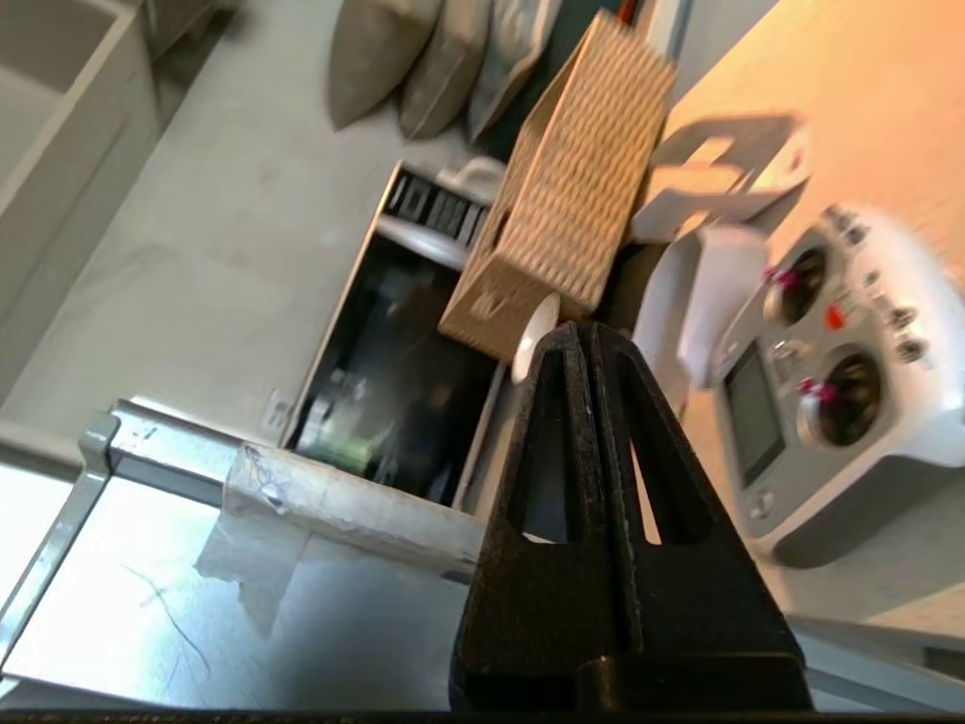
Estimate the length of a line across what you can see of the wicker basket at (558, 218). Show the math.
Physical size ~ 46.6 cm
Edge pixels: (499, 359), (635, 37)
Size in pixels = sqrt((635 - 499)**2 + (359 - 37)**2) = 350 px
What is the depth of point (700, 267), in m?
0.512
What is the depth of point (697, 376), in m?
0.493
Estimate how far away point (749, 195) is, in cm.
54.2
